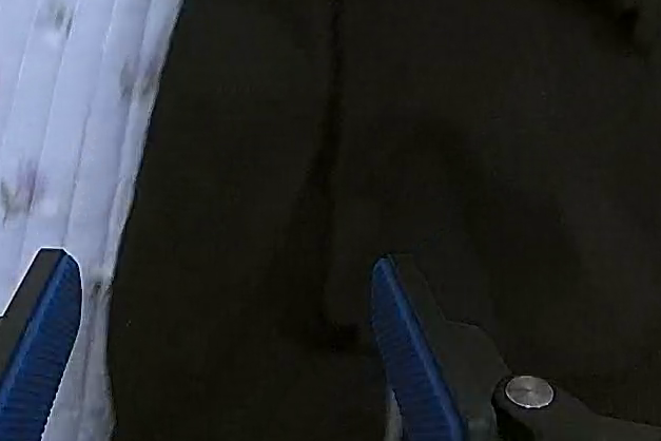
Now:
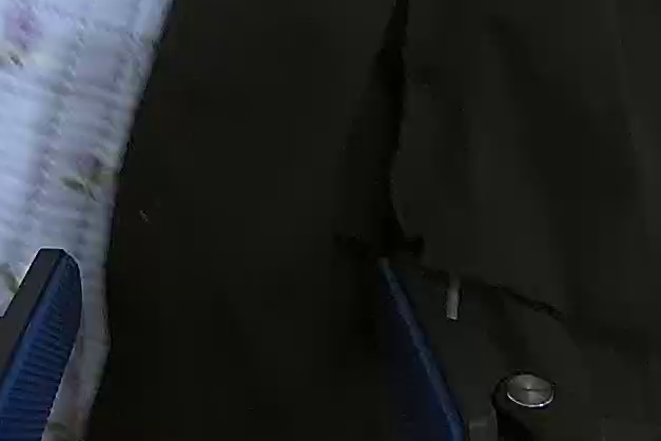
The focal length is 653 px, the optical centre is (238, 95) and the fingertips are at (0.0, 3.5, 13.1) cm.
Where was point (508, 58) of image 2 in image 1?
[442, 157]
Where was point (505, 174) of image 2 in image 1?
[443, 256]
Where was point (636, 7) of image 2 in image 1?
[581, 80]
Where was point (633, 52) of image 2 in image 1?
[582, 119]
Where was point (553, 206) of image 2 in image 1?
[494, 275]
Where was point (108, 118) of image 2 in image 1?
[103, 245]
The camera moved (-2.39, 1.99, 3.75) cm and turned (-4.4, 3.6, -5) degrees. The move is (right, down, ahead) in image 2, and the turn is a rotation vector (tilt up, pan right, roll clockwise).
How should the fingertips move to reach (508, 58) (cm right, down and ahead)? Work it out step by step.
Match in image 1: (442, 157)
Lens distortion: too large to triangulate
Depth by eye ≈ 17.1 cm
Right of the camera ≈ 7.5 cm
Down from the camera ≈ -1.0 cm
From the fingertips = (right, down, depth) - fingertips = (7.5, -1.0, 17.1) - (0.0, 3.5, 13.1) = (7.5, -4.5, 4.0) cm
If I closed now, would that point be between the fingertips? no
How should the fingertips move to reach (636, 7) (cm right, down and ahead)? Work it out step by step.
Match in image 1: (581, 80)
Lens distortion: too large to triangulate
Depth by eye ≈ 22.0 cm
Right of the camera ≈ 15.6 cm
Down from the camera ≈ -3.5 cm
From the fingertips = (right, down, depth) - fingertips = (15.6, -3.5, 22.0) - (0.0, 3.5, 13.1) = (15.6, -7.0, 8.9) cm
If I closed now, would that point be between the fingertips? no
